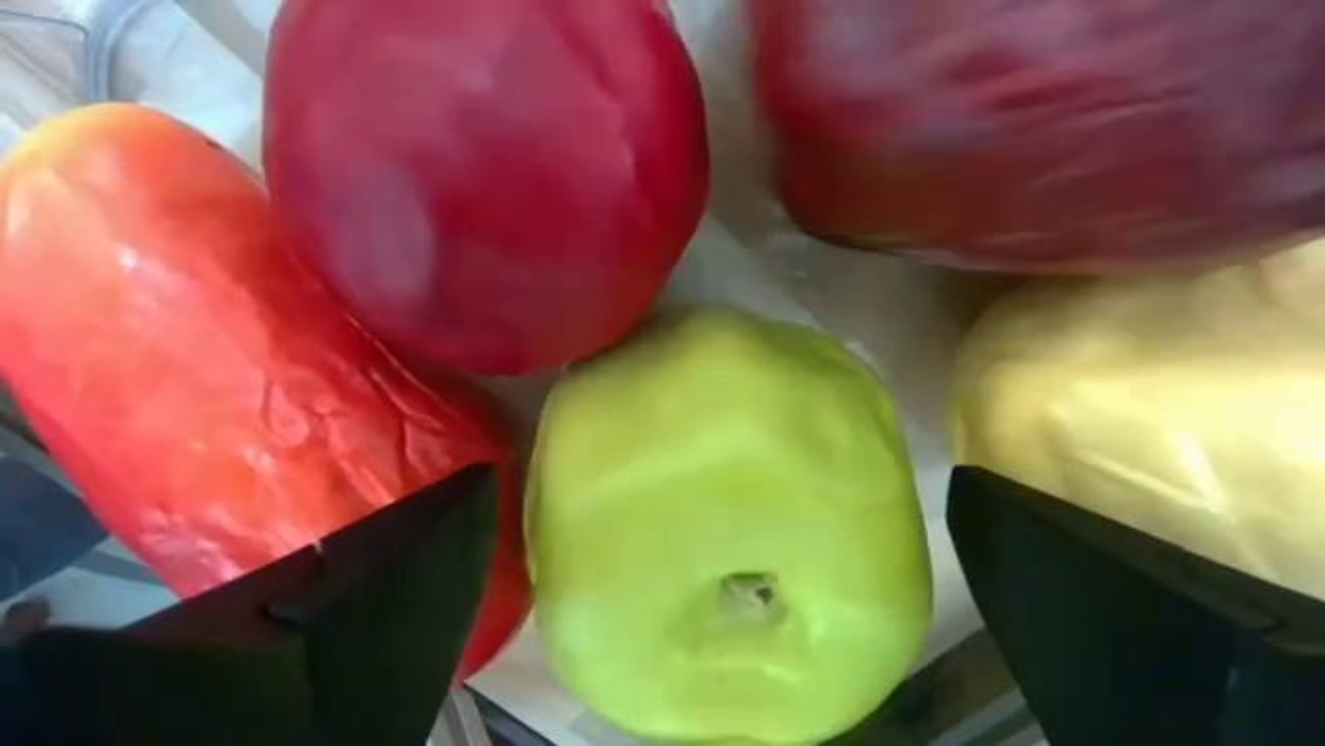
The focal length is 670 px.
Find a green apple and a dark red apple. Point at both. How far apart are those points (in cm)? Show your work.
Green apple: pixel (729, 558), depth ≈ 9.4 cm
Dark red apple: pixel (485, 152), depth ≈ 8.3 cm
Gap across the image ≈ 6.2 cm
Depth gap = 9.4 − 8.3 = 1.1 cm
Distance = √(gap across the image² + depth gap²) = √(6.2² + 1.1²) = 6.3 cm
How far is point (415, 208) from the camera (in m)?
0.086
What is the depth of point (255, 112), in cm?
13.5
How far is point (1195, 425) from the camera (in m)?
0.087
